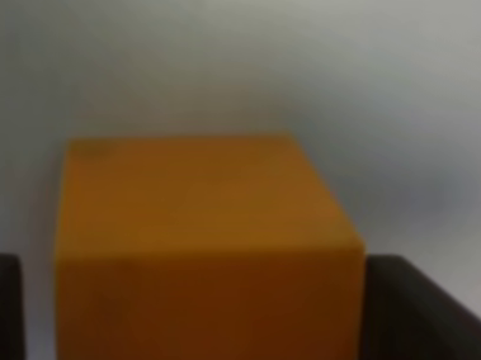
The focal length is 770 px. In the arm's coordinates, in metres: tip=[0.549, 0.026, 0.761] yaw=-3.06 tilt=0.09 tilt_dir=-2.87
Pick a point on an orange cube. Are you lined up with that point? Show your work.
Orange cube: pixel (211, 257)
Spot straight below the gripper: (195, 282)
Error right in the picture ≈ 0.000 m
Error up in the picture ≈ 0.013 m
Picture right, in the arm's axes = (cos(yaw), sin(yaw)) = (cos(-3.06), sin(-3.06)) = (-0.997, -0.082)
Picture up, in the arm's axes = (-sin(yaw), cos(yaw)) = (0.082, -0.997)
Move = error right × picture right + error up × picture up = 0.000 × (-0.997, -0.082) + 0.013 × (0.082, -0.997) = (0.001, -0.013) m
Goal = tip + move = (0.549, 0.026) + (0.001, -0.013) = (0.550, 0.013) m
Distance to move = √(0.001² + (-0.013)²) = 0.013 m
Lined up (within 0.02 m)? 0.013 < 0.02, so yes
